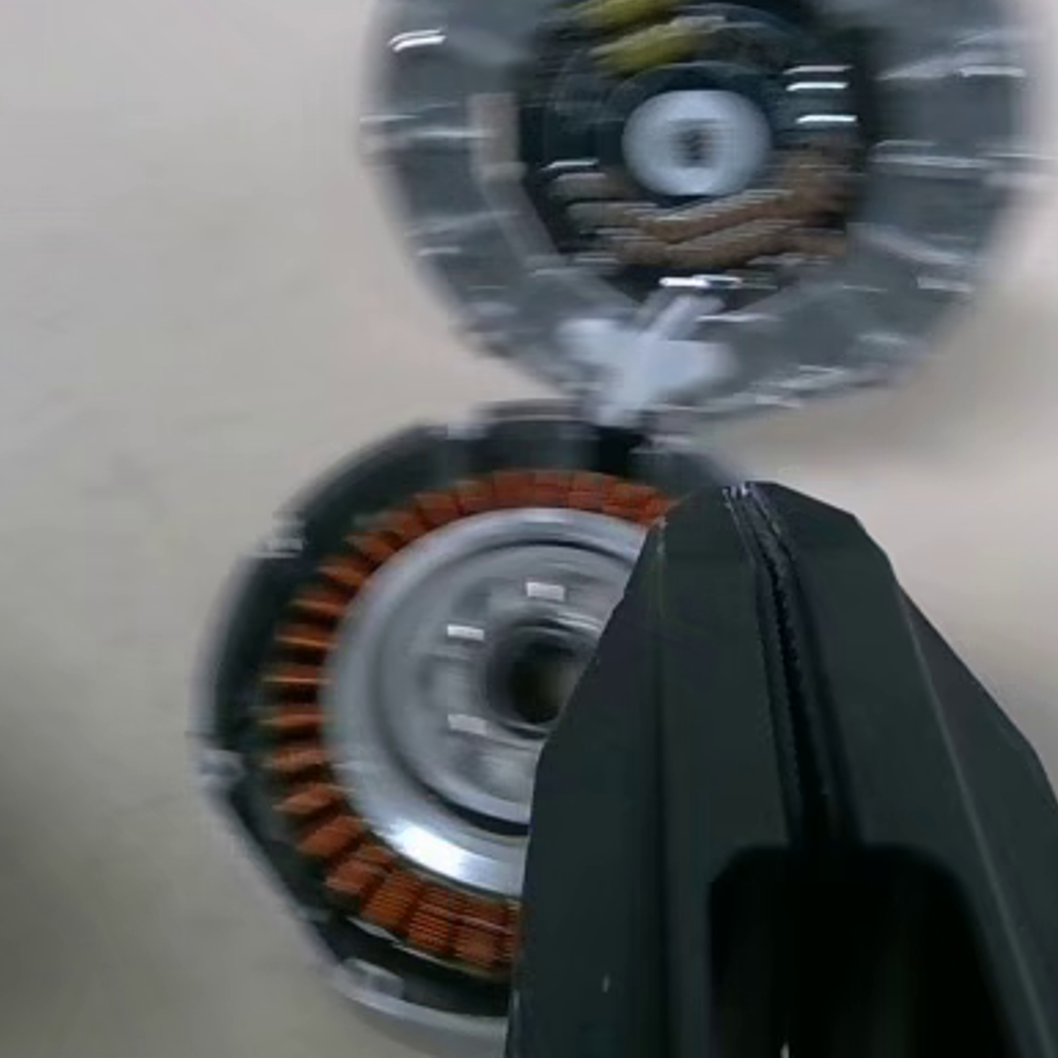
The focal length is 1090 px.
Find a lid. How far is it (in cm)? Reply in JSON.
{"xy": [699, 83], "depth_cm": 15.4}
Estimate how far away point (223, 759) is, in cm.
14.3
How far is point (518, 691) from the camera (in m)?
0.15
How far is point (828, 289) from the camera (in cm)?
16.6
